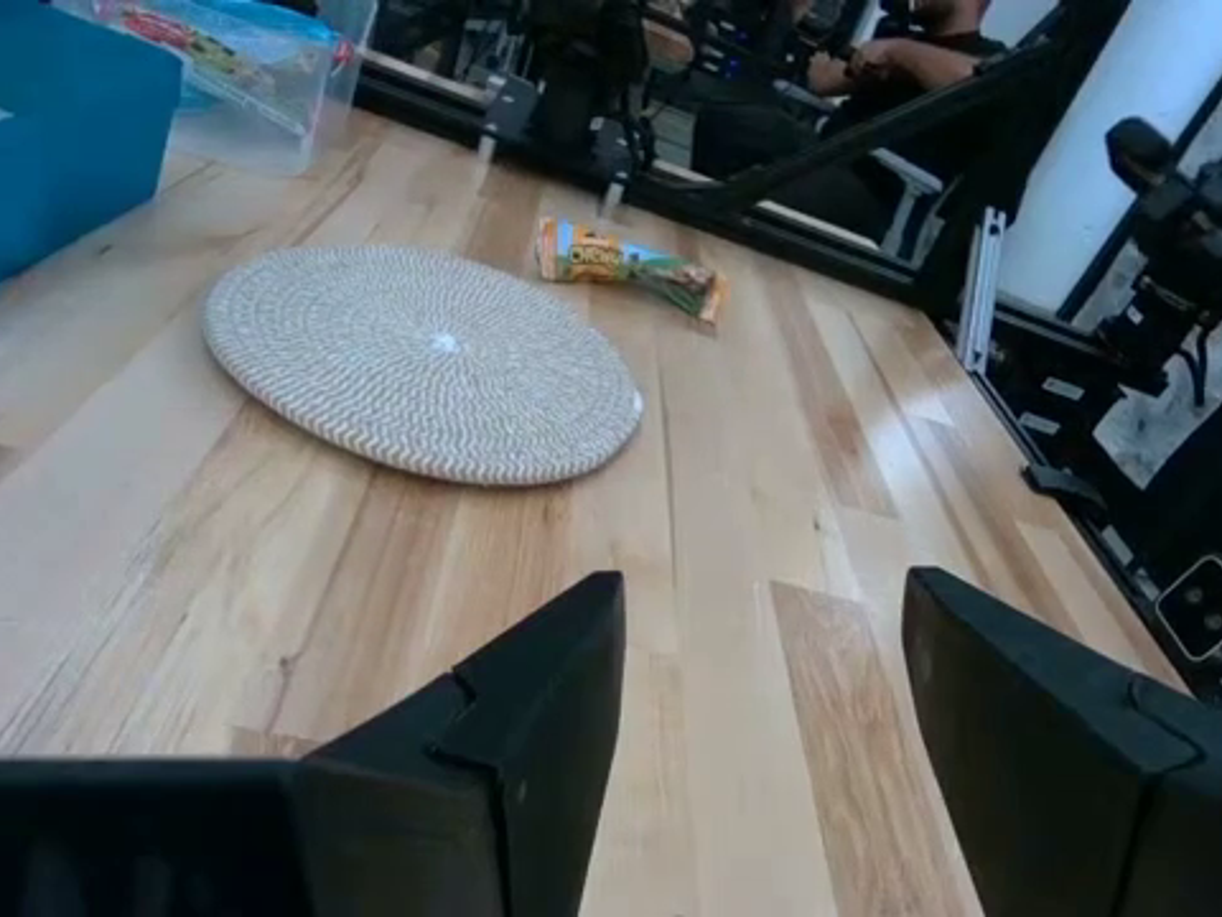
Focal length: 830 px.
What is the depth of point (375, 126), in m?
0.617
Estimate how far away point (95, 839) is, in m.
0.035
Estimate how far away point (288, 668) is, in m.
0.232
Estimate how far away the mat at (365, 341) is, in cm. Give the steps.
Actual span: about 19.2 cm
Edge pixels: (213, 291), (636, 432)
Span in pixels = sqrt((636 - 213)^2 + (432 - 291)^2) = 446 px
Depth = focal length * actual span / span in pixels = 830 * 19.2 / 446 = 35.7 cm
